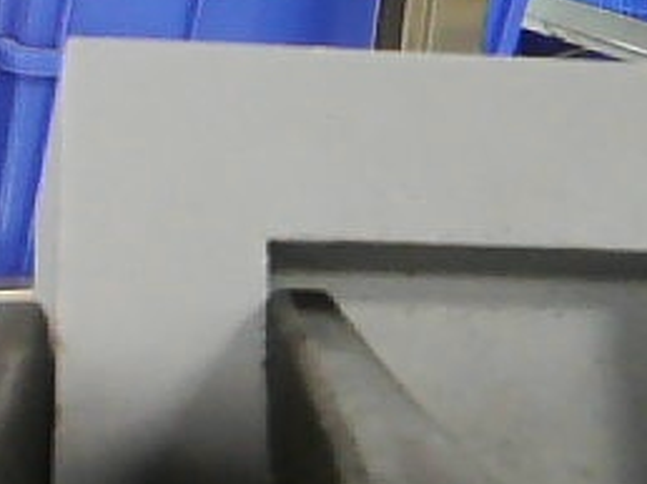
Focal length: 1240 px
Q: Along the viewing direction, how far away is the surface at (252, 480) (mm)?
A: Looks like 117 mm.
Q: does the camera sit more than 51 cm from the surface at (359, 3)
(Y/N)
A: Y
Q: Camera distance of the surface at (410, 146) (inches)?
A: The surface at (410, 146) sits about 5 in away.
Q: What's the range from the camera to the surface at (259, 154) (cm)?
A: Roughly 11 cm from the viewpoint.
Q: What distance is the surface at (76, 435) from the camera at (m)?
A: I'd estimate 0.11 m.
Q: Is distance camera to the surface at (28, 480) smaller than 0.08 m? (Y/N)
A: N
